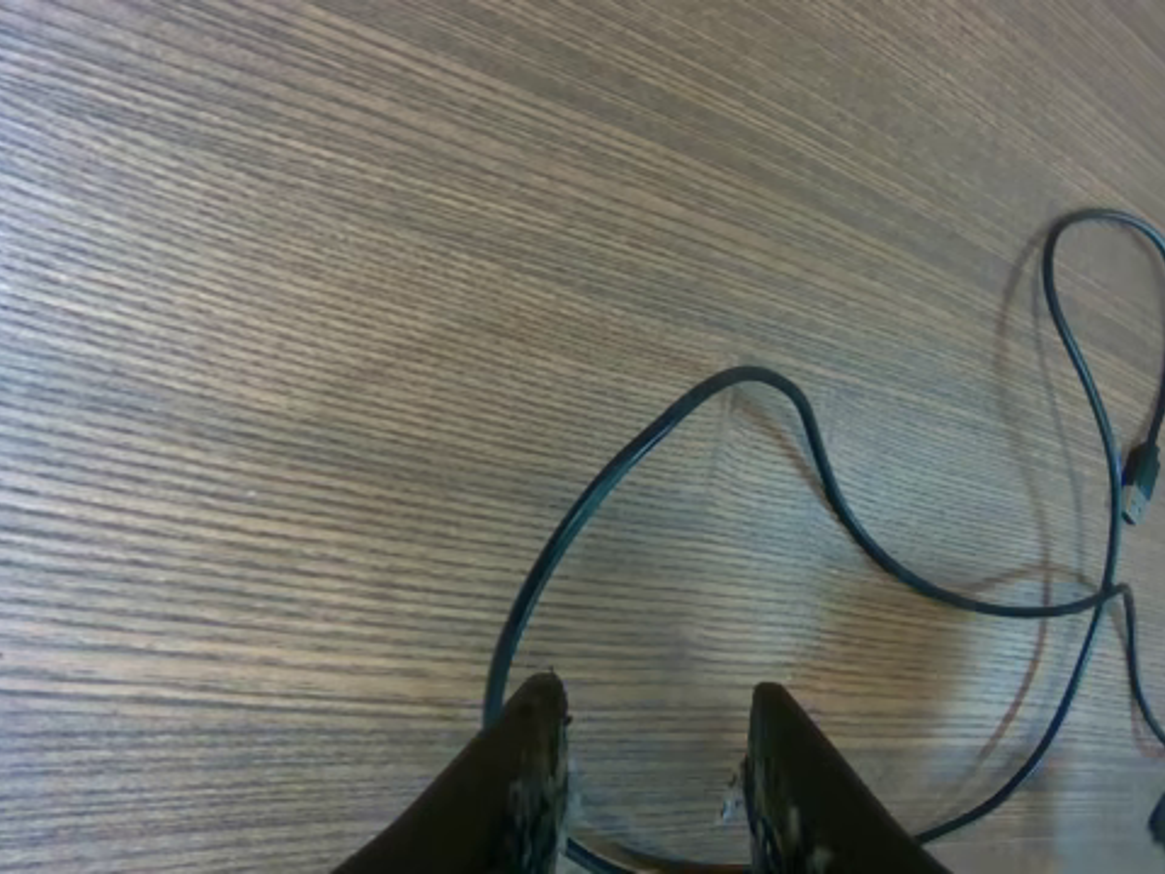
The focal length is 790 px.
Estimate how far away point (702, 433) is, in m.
0.206
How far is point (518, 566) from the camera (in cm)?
17.9
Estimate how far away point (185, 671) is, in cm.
14.4
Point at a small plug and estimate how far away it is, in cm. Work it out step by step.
Location: (1141, 469)
Edges: (1128, 522), (1148, 442)
Apparent size = √((1148 - 1128)² + (522 - 442)²) = 82 px
True size ≈ 3.4 cm
Depth = focal length × true size / apparent size = 790 × 3.4 / 82 = 32.8 cm
